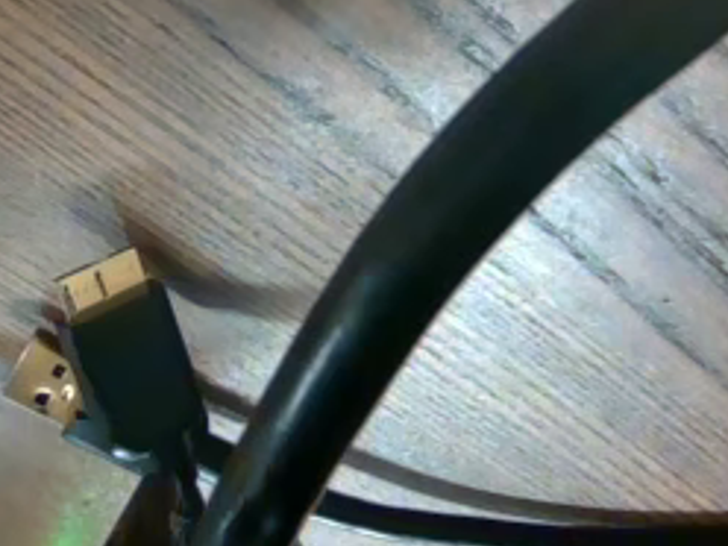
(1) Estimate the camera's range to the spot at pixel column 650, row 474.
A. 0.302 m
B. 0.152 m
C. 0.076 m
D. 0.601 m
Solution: B
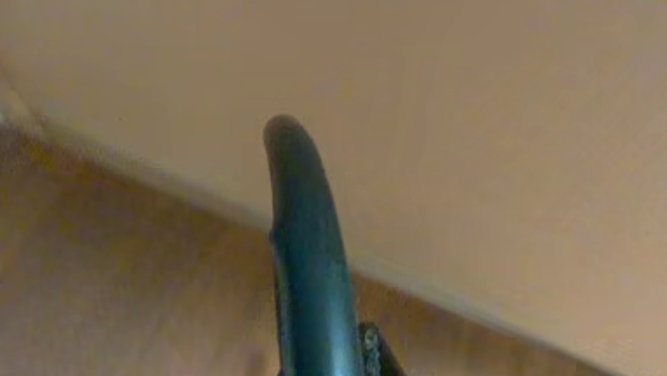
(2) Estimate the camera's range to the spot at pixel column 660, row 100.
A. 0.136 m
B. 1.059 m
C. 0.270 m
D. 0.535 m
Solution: C
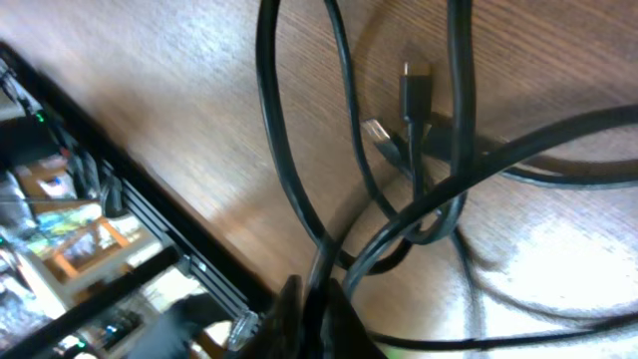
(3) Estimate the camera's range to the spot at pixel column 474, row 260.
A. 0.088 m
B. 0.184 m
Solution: B
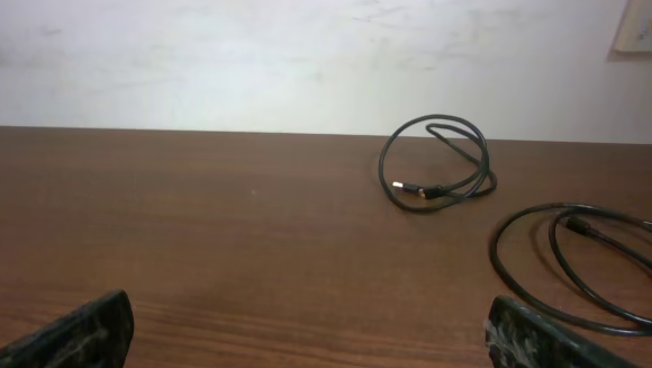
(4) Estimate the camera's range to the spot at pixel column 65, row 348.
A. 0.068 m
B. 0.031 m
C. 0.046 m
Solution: A
